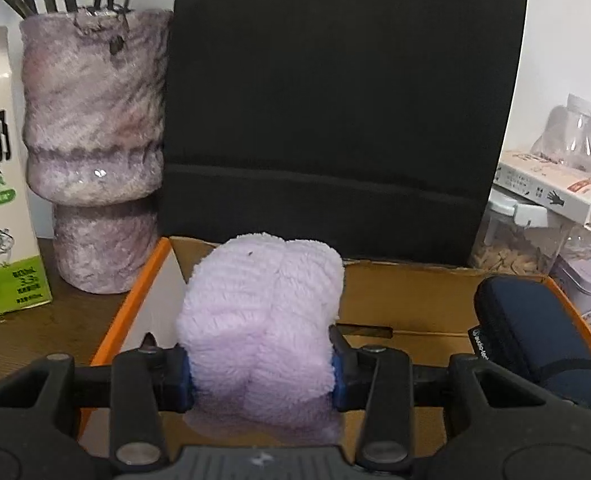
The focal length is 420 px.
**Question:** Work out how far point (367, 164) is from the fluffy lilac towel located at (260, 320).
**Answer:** That's roughly 21.0cm.

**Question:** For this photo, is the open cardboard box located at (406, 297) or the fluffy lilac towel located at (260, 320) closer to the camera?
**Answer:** The fluffy lilac towel is closer to the camera.

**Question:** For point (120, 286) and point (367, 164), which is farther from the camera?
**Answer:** The farther one is point (120, 286).

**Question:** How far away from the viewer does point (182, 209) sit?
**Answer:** It's 30.9cm away.

